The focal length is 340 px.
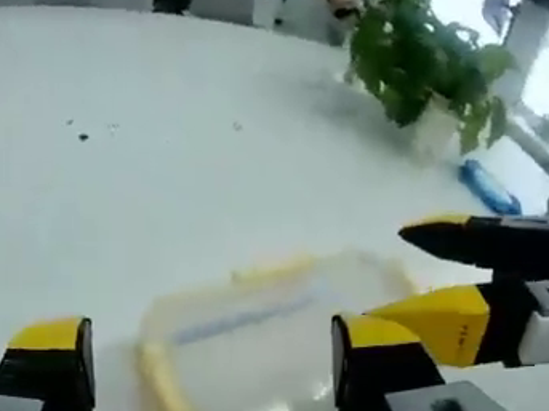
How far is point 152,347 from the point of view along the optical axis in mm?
197

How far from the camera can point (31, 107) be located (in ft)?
1.018

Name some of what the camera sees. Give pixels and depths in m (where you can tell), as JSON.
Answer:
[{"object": "white table", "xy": [10, 179], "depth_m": 0.233}, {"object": "potted green plant", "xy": [426, 66], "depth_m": 0.496}, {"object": "clear plastic container", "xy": [250, 363]}]

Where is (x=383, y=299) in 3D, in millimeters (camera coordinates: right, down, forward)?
(108, 93, 312)

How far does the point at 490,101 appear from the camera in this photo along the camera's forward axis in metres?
0.541

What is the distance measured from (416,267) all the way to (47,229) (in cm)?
37.7

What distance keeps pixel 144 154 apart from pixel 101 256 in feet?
0.460

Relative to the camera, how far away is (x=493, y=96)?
534 millimetres

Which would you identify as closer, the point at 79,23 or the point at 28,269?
the point at 28,269

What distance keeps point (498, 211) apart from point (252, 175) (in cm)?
54.0

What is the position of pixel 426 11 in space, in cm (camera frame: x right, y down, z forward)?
(29.8, -33.5, 50.5)

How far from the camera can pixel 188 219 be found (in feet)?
0.963

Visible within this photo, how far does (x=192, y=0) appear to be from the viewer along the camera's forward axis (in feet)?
5.175

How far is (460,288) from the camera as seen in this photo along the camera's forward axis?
0.121 m

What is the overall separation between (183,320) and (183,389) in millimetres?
52

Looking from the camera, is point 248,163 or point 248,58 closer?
point 248,163

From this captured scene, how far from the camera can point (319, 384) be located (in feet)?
0.739

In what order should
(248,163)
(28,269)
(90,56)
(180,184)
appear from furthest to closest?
(90,56) → (248,163) → (180,184) → (28,269)
